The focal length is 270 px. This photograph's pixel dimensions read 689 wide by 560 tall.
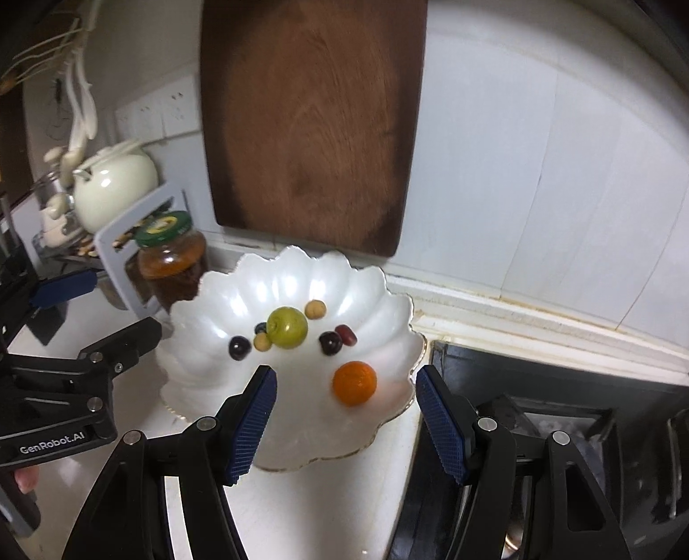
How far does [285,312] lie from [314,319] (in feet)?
0.195

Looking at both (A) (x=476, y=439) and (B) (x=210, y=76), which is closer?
(A) (x=476, y=439)

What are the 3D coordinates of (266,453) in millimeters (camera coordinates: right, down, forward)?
(-66, 145, 191)

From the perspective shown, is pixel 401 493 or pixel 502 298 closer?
pixel 401 493

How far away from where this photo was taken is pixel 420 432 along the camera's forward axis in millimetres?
244

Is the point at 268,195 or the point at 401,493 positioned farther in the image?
the point at 268,195

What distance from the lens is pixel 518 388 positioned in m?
0.273

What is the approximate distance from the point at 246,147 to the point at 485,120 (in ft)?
0.883

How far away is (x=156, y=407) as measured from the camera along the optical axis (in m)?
0.247

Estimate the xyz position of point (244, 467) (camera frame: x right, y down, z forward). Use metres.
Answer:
(-0.032, 0.058, 0.067)

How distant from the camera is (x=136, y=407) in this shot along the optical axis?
24.0 centimetres

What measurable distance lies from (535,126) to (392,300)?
26.2 centimetres

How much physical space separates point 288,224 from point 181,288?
162 mm

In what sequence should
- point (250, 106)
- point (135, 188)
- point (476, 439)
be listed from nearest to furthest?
1. point (476, 439)
2. point (250, 106)
3. point (135, 188)

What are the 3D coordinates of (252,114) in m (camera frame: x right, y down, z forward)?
(-0.105, -0.191, 0.262)

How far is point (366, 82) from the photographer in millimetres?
211

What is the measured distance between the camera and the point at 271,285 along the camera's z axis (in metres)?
0.366

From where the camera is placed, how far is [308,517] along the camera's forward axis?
175 millimetres

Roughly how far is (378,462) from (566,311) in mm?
340

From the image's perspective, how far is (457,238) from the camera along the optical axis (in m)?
0.313

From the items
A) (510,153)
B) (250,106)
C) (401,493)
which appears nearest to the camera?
(401,493)

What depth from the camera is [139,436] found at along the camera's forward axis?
5.8 cm

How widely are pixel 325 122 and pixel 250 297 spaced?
0.238 meters
